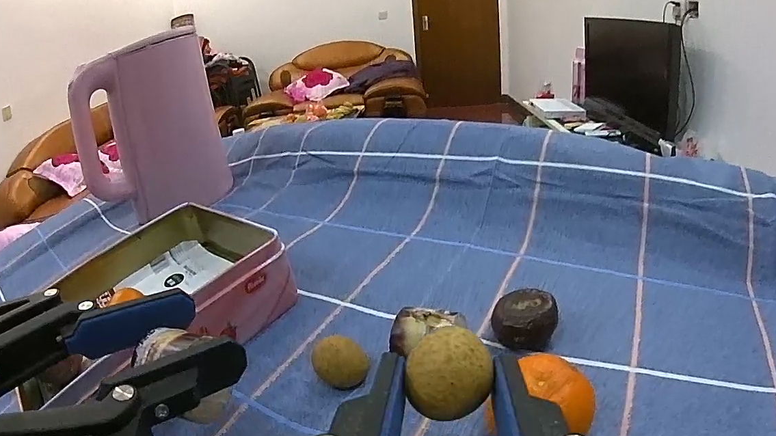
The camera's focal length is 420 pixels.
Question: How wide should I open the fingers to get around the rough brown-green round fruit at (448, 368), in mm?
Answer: 26 millimetres

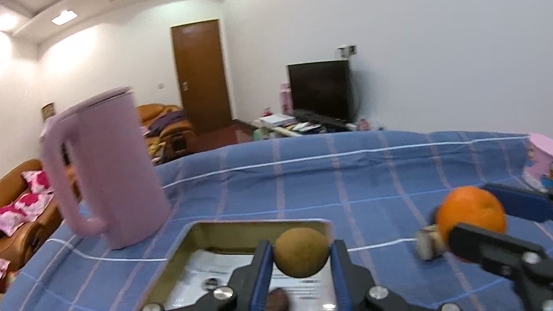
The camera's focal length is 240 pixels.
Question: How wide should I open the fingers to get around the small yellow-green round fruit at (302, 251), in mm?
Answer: 27 millimetres

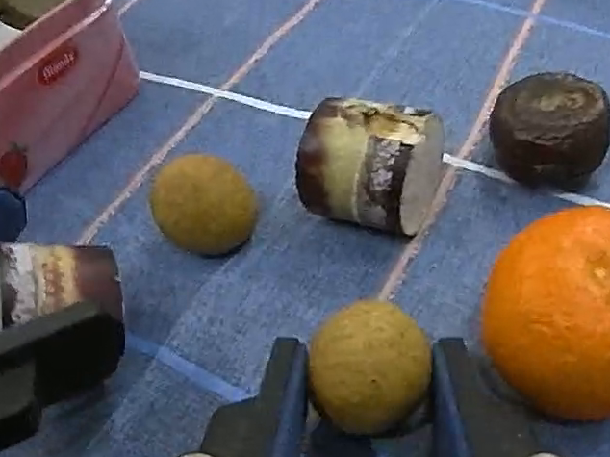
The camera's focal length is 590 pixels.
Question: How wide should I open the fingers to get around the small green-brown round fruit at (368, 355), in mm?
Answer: 24 millimetres

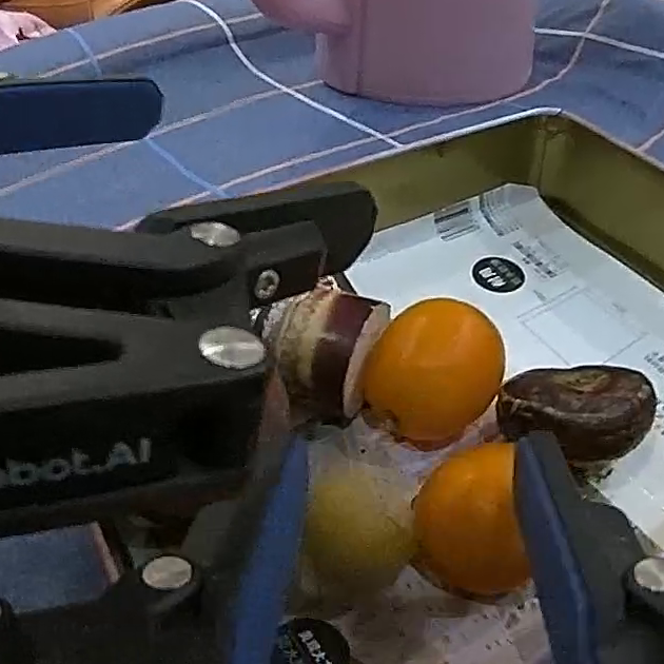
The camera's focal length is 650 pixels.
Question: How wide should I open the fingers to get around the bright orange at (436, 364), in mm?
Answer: 33 millimetres

